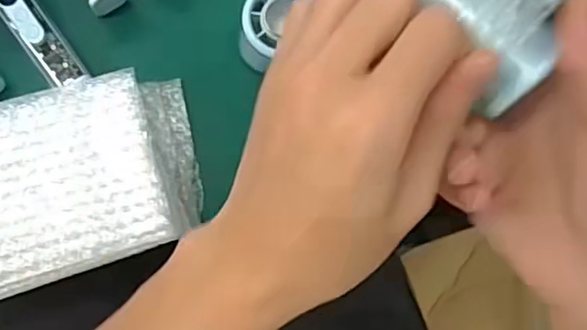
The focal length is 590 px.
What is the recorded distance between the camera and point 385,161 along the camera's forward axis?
0.653 ft

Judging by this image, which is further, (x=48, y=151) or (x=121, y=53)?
(x=121, y=53)

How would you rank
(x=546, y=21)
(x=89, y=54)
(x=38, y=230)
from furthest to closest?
(x=89, y=54)
(x=38, y=230)
(x=546, y=21)

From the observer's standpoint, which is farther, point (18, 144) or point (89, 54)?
point (89, 54)

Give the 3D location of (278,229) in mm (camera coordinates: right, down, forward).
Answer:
(-6, 24, 222)

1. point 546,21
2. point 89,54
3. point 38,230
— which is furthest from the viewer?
point 89,54

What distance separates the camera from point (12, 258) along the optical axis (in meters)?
0.39

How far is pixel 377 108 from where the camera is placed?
19.3cm

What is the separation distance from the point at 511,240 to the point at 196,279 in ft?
0.47

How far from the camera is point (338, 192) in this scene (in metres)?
0.20

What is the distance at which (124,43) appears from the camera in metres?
0.47

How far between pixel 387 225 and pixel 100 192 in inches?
9.82

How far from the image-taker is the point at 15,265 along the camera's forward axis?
0.39m

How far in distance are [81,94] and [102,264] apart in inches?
4.75

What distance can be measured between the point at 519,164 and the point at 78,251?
0.930 feet

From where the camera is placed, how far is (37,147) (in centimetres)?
39.6

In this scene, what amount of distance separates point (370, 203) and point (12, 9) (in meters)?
0.33

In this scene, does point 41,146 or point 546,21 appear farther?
point 41,146

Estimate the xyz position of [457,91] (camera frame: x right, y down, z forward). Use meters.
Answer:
(0.056, -0.026, 0.211)

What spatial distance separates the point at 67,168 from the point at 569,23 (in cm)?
31.7

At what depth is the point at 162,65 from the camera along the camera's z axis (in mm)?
487

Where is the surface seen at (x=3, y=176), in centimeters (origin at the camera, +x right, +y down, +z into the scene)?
(-20.2, 0.8, 39.0)

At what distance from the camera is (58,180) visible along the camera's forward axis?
0.40m
